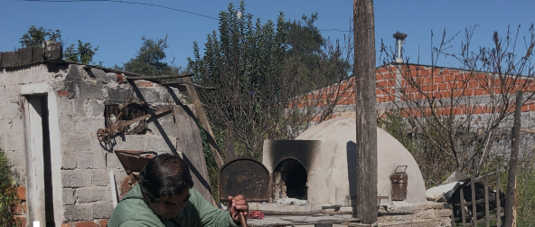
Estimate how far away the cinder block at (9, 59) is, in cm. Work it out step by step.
Opposite edges: (0, 59), (17, 59)
True span ≈ 22.1 cm
Span in the image = 17 - 0 = 17 px
Focal length ≈ 540 px
Depth = focal length * true span / span in the image = 540 * 22.1 / 17 = 702.0 cm
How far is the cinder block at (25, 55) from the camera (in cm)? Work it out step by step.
Opposite edges: (24, 47), (24, 63)
True span ≈ 19.9 cm
Span in the image = 63 - 47 = 16 px
Depth = focal length * true span / span in the image = 540 * 19.9 / 16 = 671.6 cm
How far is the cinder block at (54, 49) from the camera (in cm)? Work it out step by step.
Opposite edges: (42, 47), (62, 47)
True span ≈ 23.2 cm
Span in the image = 62 - 42 = 20 px
Depth = focal length * true span / span in the image = 540 * 23.2 / 20 = 626.4 cm
